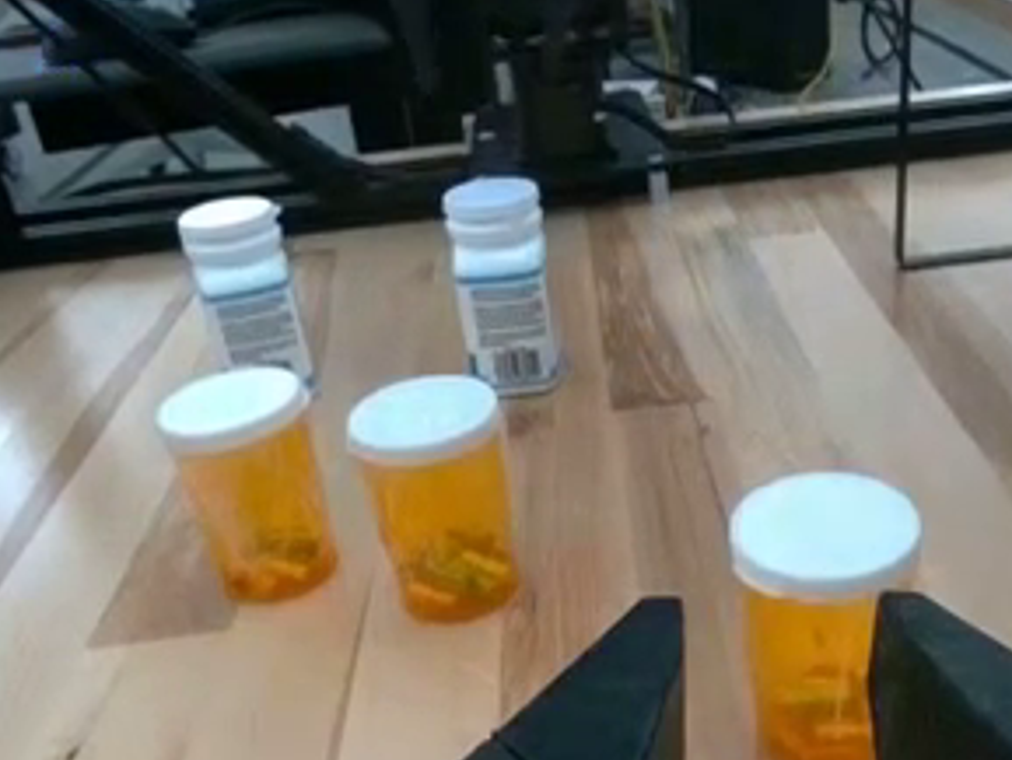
If the white cap at 824,530 were pushed to the white bottle at 491,204, would it move closer to the viewer or farther from the viewer? Farther
Suppose the fingers open to 5.1 cm. Is the white bottle at 491,204 narrow enough to slip between them? (yes/no) Yes
To bring the white bottle at 491,204 to the white cap at 824,530, should the robot move it toward the left or the right side of the image? Right
